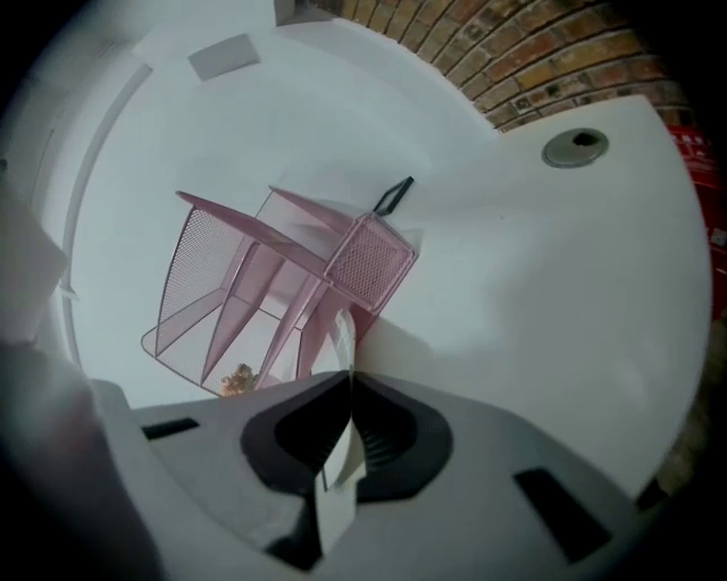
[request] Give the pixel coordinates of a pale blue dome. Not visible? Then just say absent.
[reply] absent
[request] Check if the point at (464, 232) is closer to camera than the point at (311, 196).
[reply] Yes.
